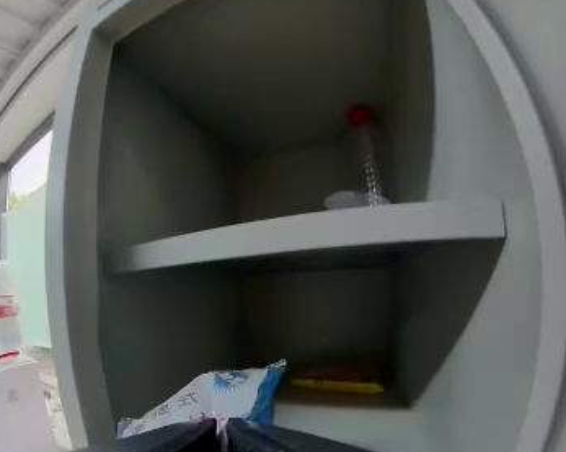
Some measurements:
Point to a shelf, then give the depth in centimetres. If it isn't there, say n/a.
(309, 237), 14.6 centimeters
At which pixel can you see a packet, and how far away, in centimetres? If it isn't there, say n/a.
(216, 398), 10.7 centimeters
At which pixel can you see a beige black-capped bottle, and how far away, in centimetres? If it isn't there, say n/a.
n/a
